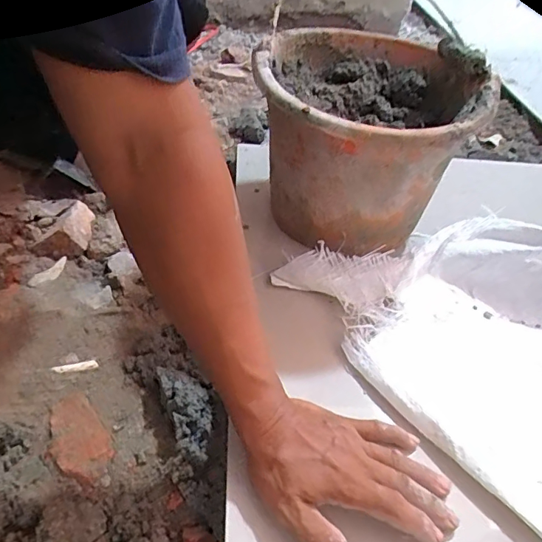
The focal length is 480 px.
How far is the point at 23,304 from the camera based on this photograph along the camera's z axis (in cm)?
53.3

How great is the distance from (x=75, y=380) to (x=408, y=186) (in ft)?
1.25

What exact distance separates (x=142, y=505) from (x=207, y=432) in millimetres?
76

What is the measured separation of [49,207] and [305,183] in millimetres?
366

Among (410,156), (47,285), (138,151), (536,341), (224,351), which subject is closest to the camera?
(138,151)

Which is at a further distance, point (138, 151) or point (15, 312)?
point (15, 312)

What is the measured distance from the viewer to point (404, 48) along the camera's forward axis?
2.045 feet

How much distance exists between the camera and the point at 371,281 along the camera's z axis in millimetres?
516

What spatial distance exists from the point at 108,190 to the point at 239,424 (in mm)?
188

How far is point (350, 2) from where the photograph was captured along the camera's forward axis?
4.385ft

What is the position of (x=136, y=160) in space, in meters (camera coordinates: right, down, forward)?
(-0.079, -0.065, 0.281)

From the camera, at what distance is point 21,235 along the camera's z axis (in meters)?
0.61

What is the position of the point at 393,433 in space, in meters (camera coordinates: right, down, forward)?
(0.099, 0.132, 0.387)

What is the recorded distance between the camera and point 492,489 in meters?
0.36

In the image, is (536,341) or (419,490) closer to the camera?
(419,490)

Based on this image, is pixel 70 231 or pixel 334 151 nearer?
pixel 334 151

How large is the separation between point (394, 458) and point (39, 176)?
2.115 ft

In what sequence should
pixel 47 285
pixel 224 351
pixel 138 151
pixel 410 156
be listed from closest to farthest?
pixel 138 151 → pixel 224 351 → pixel 410 156 → pixel 47 285

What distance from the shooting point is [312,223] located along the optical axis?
531 mm

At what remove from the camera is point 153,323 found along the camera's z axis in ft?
1.77

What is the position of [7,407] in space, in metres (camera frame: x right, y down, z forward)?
(-0.245, 0.127, 0.445)

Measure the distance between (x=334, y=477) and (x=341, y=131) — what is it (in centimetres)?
27.6

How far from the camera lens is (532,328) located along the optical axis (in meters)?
0.51
